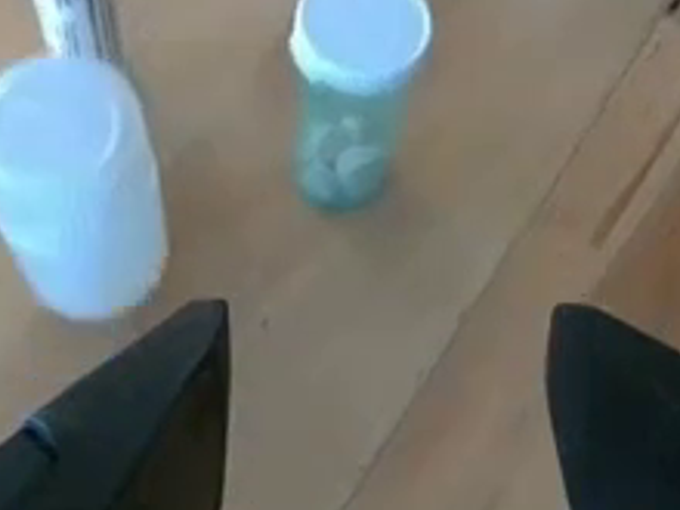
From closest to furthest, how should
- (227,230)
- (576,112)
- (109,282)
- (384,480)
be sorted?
(109,282)
(227,230)
(576,112)
(384,480)

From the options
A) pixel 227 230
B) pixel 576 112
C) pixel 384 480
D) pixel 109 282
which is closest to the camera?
pixel 109 282

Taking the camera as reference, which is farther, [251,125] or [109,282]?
[251,125]

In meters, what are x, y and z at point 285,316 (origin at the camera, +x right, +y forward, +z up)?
(-0.013, 0.231, -0.014)

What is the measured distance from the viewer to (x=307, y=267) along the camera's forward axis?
23.7 cm

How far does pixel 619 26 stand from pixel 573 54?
0.017 m

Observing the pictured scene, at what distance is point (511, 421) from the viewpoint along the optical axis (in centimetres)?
37.9

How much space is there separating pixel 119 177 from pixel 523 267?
253 millimetres

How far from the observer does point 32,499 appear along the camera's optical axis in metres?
0.063

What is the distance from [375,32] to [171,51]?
0.277 ft

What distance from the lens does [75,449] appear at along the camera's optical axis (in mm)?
70

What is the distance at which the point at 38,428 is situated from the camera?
2.91 inches

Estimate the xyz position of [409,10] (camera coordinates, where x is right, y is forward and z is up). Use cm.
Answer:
(1.3, 19.4, 4.8)

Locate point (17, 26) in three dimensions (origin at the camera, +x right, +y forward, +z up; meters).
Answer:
(-0.085, 0.258, 0.060)

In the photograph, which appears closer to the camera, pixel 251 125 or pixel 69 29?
pixel 69 29

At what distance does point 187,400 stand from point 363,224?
16.3cm

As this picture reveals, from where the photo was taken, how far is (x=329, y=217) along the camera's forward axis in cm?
24.3

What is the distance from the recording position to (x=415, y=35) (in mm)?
192

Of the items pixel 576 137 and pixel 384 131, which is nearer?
pixel 384 131

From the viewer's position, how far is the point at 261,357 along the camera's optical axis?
0.227 m

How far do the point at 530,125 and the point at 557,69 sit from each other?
20 millimetres

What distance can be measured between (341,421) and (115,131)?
8.5cm

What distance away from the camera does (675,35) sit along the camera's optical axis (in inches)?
18.09
